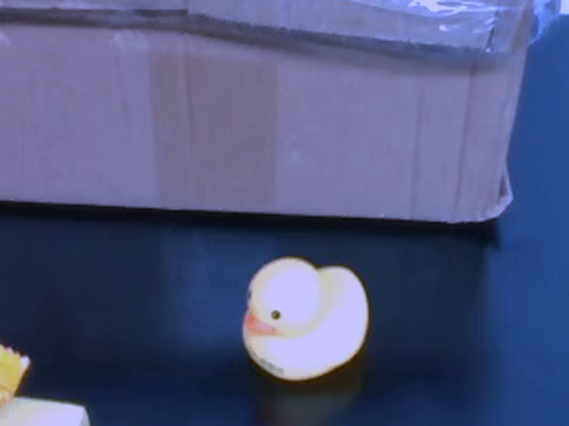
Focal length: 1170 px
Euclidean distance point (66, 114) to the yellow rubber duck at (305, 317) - 5.4 in
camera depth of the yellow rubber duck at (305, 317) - 16.9 in
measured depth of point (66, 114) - 19.3 in
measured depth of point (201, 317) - 18.6 in
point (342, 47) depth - 17.9 in
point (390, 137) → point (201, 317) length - 4.2 in
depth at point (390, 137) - 19.1 in
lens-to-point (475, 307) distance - 18.7 in
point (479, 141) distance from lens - 19.0 in
